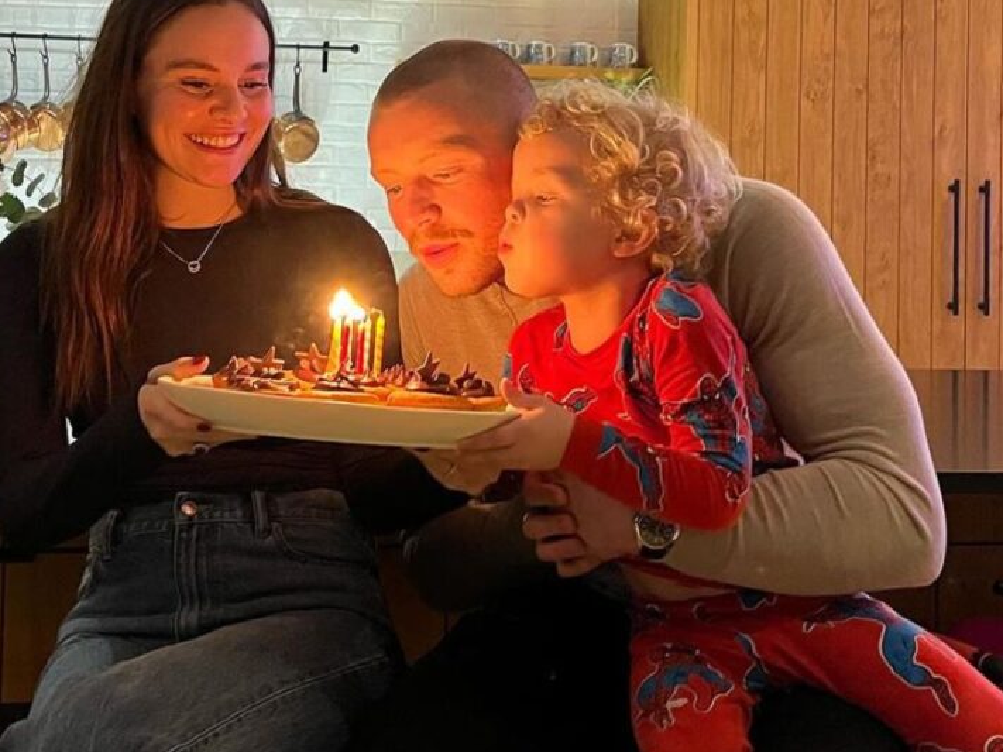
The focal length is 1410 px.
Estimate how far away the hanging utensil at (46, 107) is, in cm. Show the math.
Edge pixels: (42, 41), (52, 152)
True span ≈ 36.4 cm
Span in the image = sqrt((52 - 42)^2 + (152 - 41)^2) = 111 px
Distance = focal length * true span / span in the image = 1410 * 36.4 / 111 = 462.4 cm
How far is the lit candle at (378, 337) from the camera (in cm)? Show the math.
Edge pixels: (379, 310), (380, 373)
True span ≈ 5.9 cm
Span in the image = sqrt((380 - 379)^2 + (373 - 310)^2) = 63 px
Distance = focal length * true span / span in the image = 1410 * 5.9 / 63 = 132.0 cm
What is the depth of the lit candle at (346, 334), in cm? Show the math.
Edge pixels: (347, 290), (344, 377)
True span ≈ 7.7 cm
Span in the image = sqrt((347 - 344)^2 + (377 - 290)^2) = 87 px
Distance = focal length * true span / span in the image = 1410 * 7.7 / 87 = 124.8 cm
